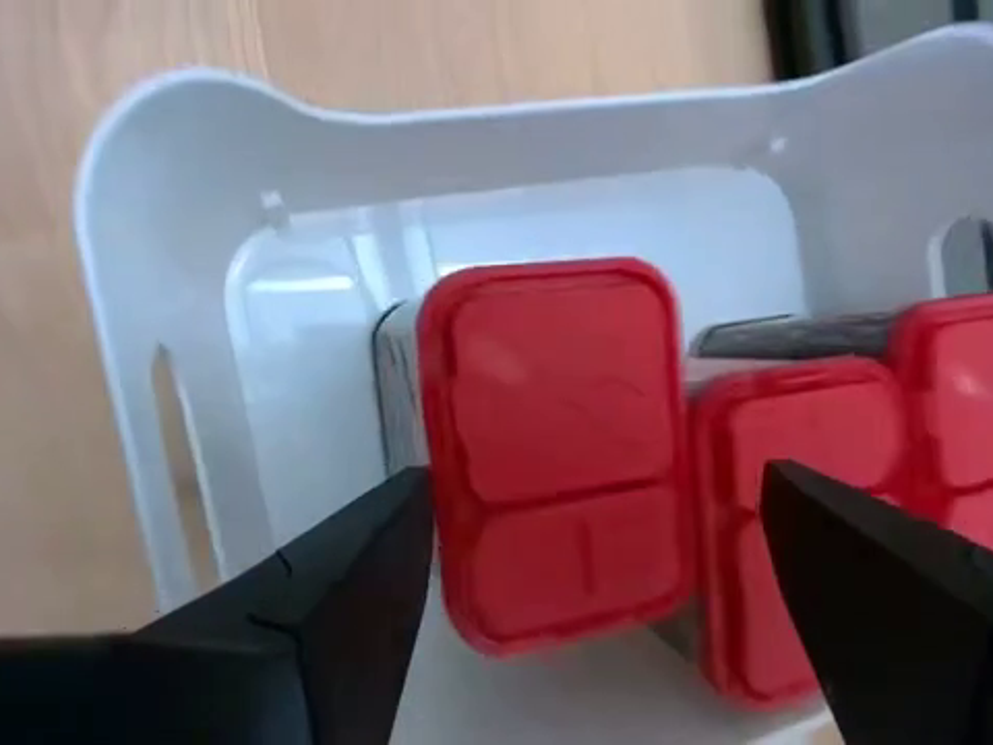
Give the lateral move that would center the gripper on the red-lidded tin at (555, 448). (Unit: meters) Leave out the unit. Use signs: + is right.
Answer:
-0.006
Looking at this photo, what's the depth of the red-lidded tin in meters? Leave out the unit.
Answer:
0.108
